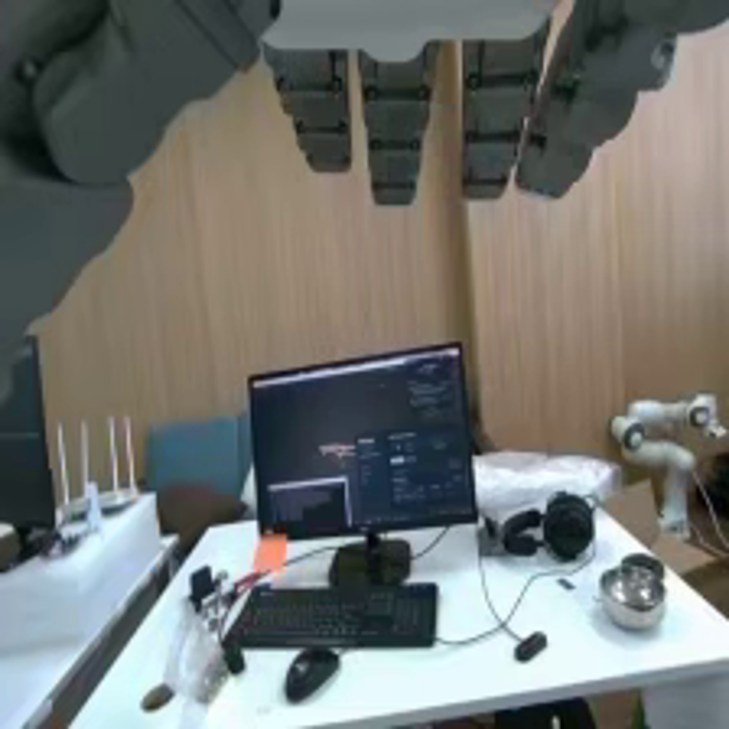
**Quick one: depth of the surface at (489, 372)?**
Roughly 2.65 meters.

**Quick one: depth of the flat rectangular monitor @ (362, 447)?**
Roughly 1.11 meters.

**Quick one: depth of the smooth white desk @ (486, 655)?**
Roughly 0.82 meters.

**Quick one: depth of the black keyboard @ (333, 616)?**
Roughly 0.95 meters.

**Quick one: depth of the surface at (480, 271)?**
Roughly 2.64 meters.

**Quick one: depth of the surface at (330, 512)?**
Roughly 1.11 meters.

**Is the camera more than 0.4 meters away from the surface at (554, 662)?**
Yes.

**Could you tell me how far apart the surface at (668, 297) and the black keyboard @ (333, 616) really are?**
Roughly 2.74 meters.

